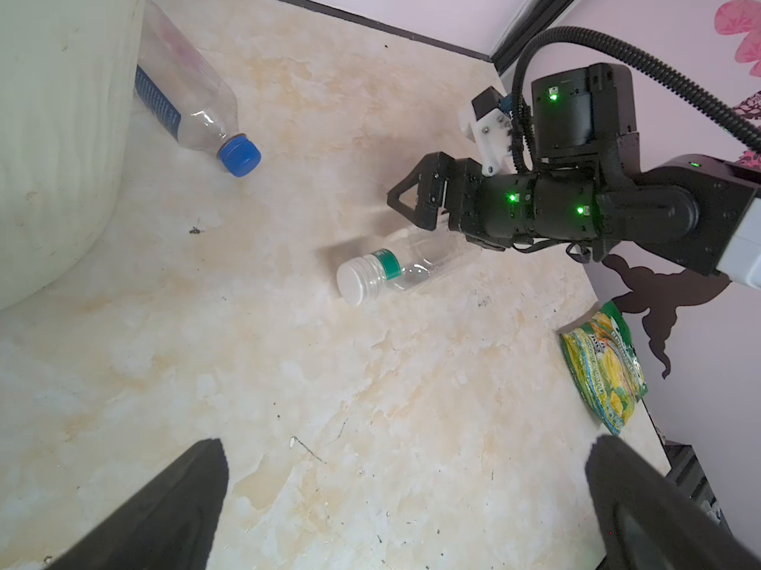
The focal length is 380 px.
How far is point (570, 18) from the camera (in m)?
0.70
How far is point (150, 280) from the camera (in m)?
0.29
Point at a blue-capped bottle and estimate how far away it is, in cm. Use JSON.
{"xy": [190, 98], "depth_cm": 31.3}
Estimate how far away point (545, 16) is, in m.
0.71
